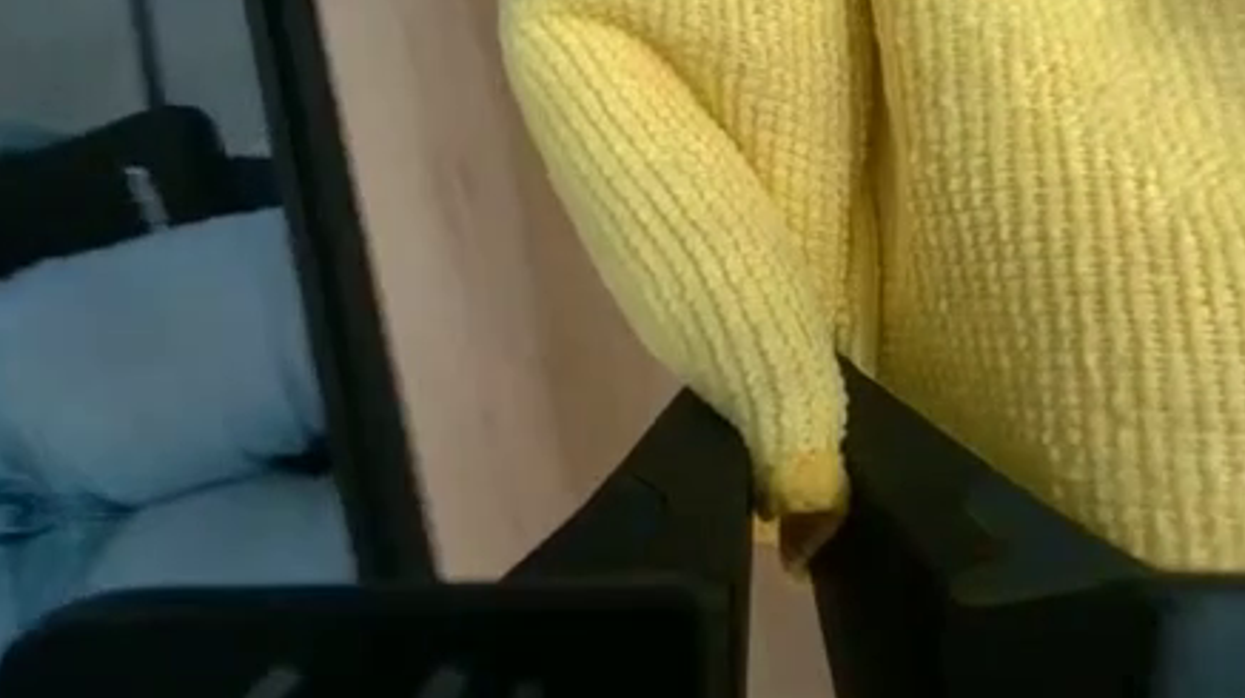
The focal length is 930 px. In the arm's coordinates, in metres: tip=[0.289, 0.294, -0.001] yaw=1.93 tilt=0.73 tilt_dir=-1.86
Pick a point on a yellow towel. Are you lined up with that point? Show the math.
Yellow towel: pixel (1049, 21)
Going straight down, the gripper lands at: (807, 385)
Error right in the image ≈ 0.028 m
Error up in the image ≈ 0.043 m
Image right, in the arm's axes = (cos(yaw), sin(yaw)) = (cos(1.93), sin(1.93)) = (-0.352, 0.936)
Image up, in the arm's axes = (-sin(yaw), cos(yaw)) = (-0.936, -0.352)
Move = error right · image right + error up · image up = 0.028 · (-0.352, 0.936) + 0.043 · (-0.936, -0.352) = (-0.050, 0.011) m
Target = tip + move = (0.289, 0.294) + (-0.050, 0.011) = (0.239, 0.305) m
Length of the move = √((-0.050)² + 0.011²) = 0.051 m
Lined up (within 0.02 m)? 0.051 ≥ 0.02, so no
